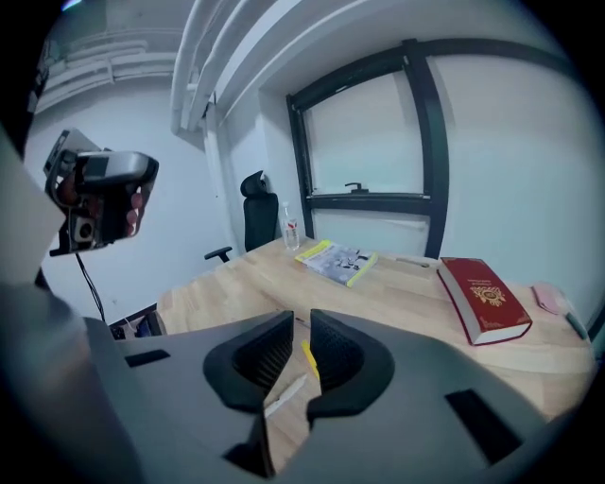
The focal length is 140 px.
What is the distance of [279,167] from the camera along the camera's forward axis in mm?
972

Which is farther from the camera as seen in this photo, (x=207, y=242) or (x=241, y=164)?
(x=207, y=242)

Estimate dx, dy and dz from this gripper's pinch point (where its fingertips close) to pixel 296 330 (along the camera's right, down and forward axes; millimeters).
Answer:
(-1, 148, 175)

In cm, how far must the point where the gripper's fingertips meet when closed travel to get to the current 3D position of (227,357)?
6.4

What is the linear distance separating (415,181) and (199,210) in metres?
1.884

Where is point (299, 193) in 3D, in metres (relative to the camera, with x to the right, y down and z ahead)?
(-0.005, -0.379, 1.138)

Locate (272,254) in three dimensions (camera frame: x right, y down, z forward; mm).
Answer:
(-130, 75, 670)

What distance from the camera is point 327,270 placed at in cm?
45.8

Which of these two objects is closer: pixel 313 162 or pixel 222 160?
pixel 313 162

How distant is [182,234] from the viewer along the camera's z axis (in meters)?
1.279

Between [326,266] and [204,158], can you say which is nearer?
[326,266]

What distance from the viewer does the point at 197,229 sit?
1.367m

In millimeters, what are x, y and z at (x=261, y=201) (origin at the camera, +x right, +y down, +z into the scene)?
(-279, -271, 994)

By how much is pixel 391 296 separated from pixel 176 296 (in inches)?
28.54

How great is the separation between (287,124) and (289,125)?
1.9cm

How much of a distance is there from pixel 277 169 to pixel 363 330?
1.074 meters

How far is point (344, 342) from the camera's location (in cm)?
6.6

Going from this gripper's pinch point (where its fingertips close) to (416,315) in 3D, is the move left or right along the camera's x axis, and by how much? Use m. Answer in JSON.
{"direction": "right", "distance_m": 0.271}

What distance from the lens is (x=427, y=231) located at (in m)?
0.637

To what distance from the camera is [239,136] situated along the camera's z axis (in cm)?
107.1

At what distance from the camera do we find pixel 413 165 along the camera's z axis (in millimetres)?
595

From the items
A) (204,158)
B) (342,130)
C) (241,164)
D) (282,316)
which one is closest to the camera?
(282,316)

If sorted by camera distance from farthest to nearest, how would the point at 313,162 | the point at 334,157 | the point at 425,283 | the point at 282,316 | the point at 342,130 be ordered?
1. the point at 313,162
2. the point at 334,157
3. the point at 342,130
4. the point at 425,283
5. the point at 282,316

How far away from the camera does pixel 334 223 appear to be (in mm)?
1109

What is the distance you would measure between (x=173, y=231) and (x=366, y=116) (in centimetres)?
193.8

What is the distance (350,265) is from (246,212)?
1.014 metres

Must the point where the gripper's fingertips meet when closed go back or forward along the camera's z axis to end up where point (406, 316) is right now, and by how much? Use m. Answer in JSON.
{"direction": "forward", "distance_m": 0.146}
